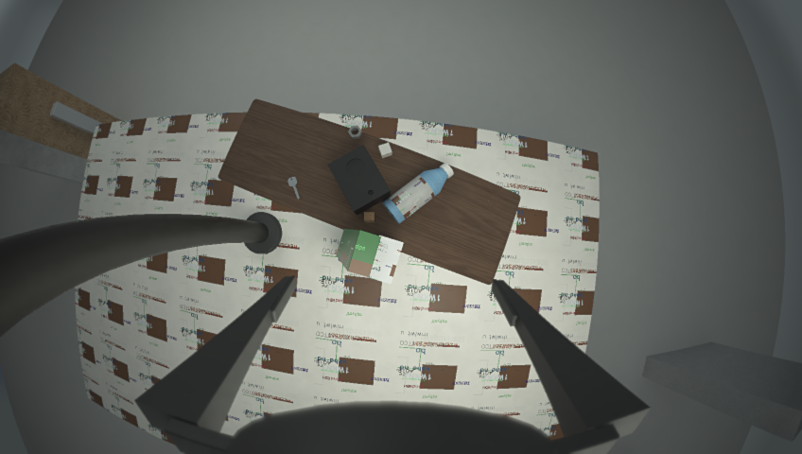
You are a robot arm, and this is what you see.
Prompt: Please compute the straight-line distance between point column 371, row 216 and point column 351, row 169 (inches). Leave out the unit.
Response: 4

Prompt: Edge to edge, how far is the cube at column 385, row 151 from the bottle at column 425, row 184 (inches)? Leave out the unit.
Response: 3

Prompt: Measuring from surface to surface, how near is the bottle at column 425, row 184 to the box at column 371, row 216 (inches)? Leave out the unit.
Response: 1

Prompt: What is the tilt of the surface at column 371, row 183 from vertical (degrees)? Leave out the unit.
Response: 90

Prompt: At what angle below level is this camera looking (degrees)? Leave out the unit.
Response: 85

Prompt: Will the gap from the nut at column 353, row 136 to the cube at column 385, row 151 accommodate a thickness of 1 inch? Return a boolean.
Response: true

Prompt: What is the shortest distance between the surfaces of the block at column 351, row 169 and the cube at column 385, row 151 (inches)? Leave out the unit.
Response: 1

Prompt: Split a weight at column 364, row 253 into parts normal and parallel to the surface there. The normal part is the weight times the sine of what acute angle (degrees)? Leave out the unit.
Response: 76

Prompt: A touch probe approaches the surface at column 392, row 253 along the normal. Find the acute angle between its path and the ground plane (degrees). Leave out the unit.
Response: 90

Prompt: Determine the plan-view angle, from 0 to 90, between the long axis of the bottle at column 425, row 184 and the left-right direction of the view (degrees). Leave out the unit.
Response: 38

